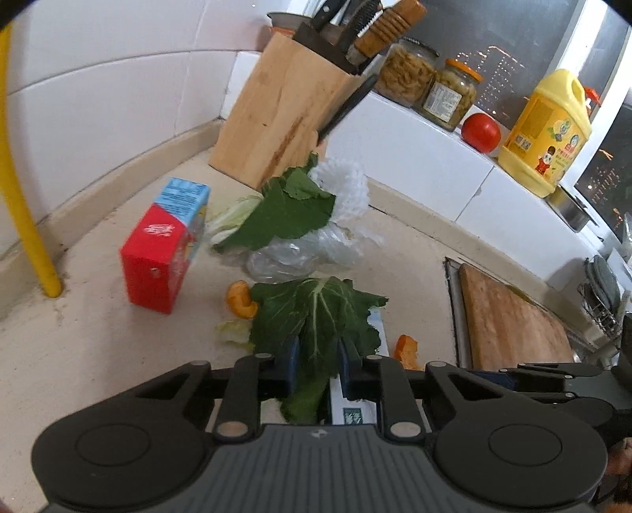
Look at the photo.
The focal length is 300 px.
A string stretched from the big green leaf at pixel [316, 316] to the point at [262, 242] would measure 79 millimeters.
In camera coordinates, the point at [384, 210] has a depth of 488 millimeters.
The z-distance from the camera to the point at [166, 216] is 215 millimeters.
The depth of the big green leaf at pixel [316, 316] is 226 millimeters.
Looking at the point at [169, 77] and the point at [460, 115], the one further back is the point at [460, 115].
In this image, the depth of the point at [262, 242] is roughly 247 millimeters.
Seen from the camera, the point at [171, 46] lies at a depth of 237 millimeters.
Measured from the camera, the point at [149, 110] is 275 millimeters away.
